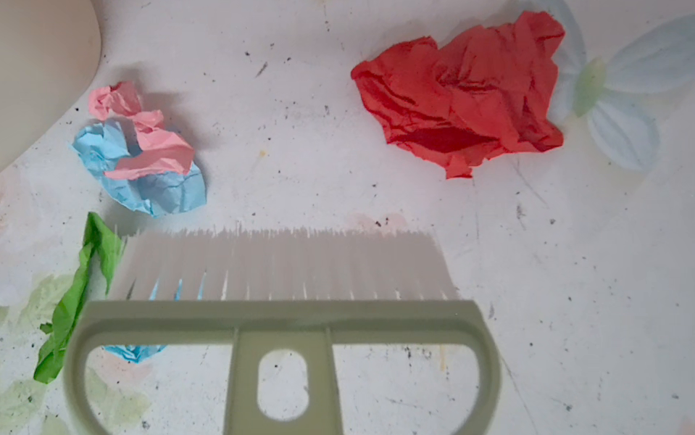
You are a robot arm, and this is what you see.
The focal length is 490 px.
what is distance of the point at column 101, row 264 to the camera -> 29.9 cm
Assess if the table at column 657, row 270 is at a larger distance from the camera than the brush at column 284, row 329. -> yep
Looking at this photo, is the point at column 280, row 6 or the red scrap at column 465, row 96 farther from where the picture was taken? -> the point at column 280, row 6
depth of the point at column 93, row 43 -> 30.5 cm
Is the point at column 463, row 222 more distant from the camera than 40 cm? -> nope
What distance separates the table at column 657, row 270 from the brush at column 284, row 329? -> 24.6 cm
